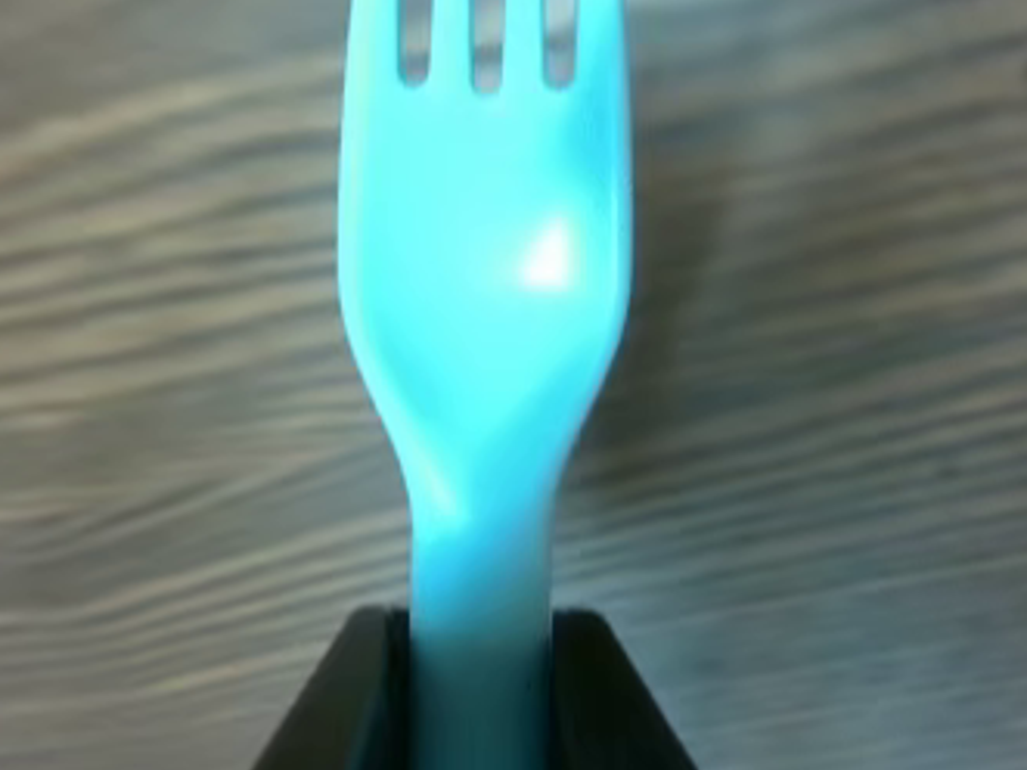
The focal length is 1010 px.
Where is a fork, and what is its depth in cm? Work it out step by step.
Pixel: (485, 178)
Edges: (342, 312), (625, 312)
Size in the image = 625 − 342 = 283 px
Actual size ≈ 2.7 cm
Depth = focal length × actual size / size in the image = 1010 × 2.7 / 283 = 9.6 cm
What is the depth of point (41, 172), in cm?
18.6
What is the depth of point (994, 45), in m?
0.151
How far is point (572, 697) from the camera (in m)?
0.074
